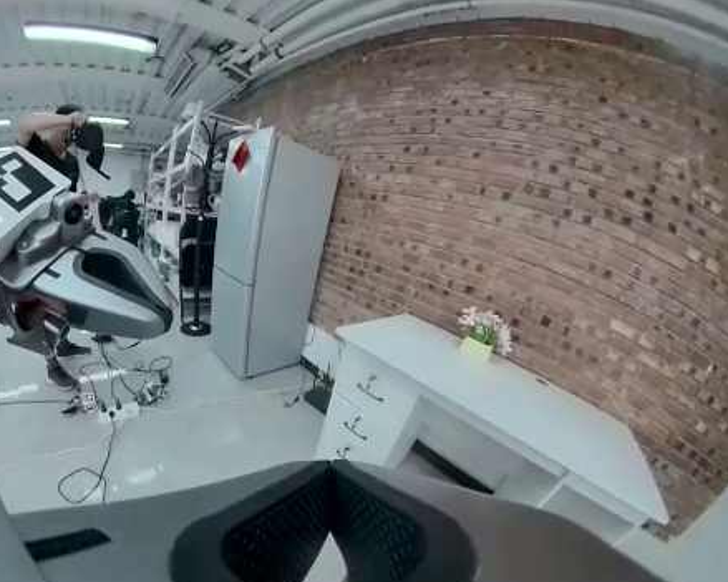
* **the grey fridge at (x=271, y=259) vs the spot at pixel (x=548, y=413) farther:** grey fridge at (x=271, y=259)
* **less depth (the spot at pixel (x=514, y=436) vs the spot at pixel (x=526, y=319)):** spot at pixel (x=514, y=436)
* **farther from camera (the spot at pixel (x=478, y=188) vs the spot at pixel (x=325, y=211)):** spot at pixel (x=325, y=211)
* **depth of the spot at pixel (x=410, y=426) (inches):** 36.1
